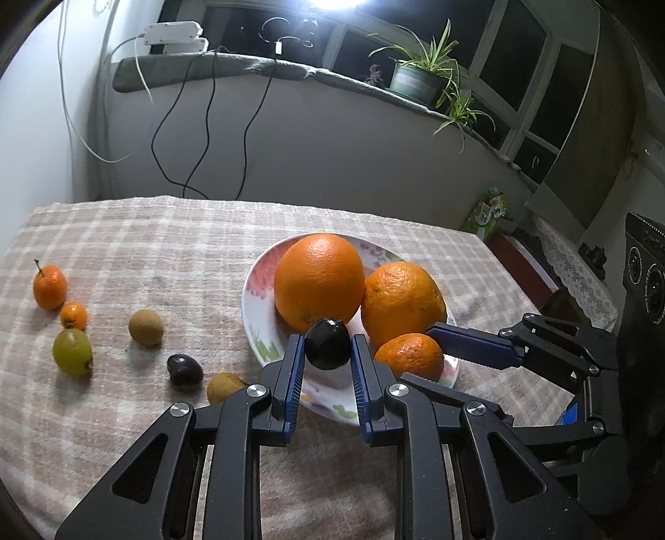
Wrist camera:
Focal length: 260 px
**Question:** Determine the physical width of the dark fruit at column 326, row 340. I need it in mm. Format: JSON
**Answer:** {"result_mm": 21}

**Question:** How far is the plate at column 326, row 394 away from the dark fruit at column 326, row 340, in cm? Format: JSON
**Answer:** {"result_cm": 5.1}

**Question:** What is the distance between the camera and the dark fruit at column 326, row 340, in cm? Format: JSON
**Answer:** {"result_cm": 11.3}

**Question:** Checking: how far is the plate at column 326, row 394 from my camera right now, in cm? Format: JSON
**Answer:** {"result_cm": 14.1}

